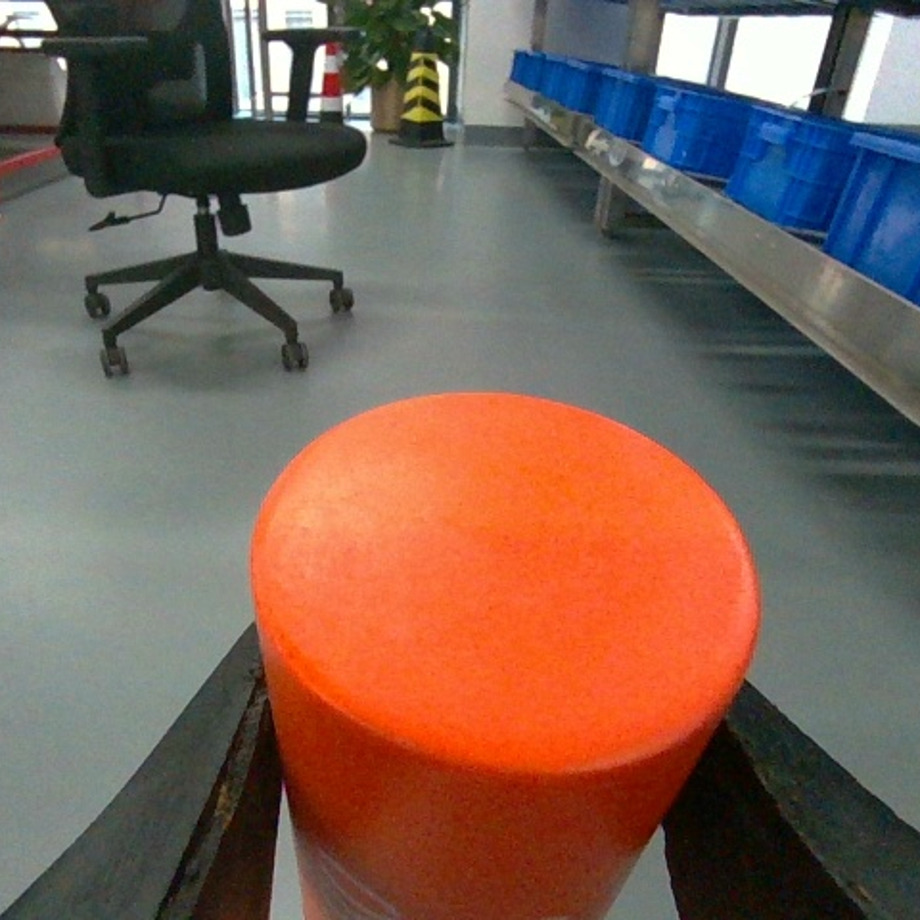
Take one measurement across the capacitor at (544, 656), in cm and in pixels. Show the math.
Real span ≈ 4.0 cm
Edges: (261, 656), (752, 656)
Span in the image = 752 - 261 = 491 px
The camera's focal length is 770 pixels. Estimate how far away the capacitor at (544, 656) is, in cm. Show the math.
Distance from the camera = focal length * real span / span in the image = 770 * 4.0 / 491 = 6.3 cm
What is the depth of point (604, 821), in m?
0.063
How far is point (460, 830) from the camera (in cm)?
6.2
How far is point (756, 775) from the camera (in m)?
0.069
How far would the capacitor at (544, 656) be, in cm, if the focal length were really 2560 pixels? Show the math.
Distance from the camera = focal length * real span / span in the image = 2560 * 4.0 / 491 = 20.9 cm
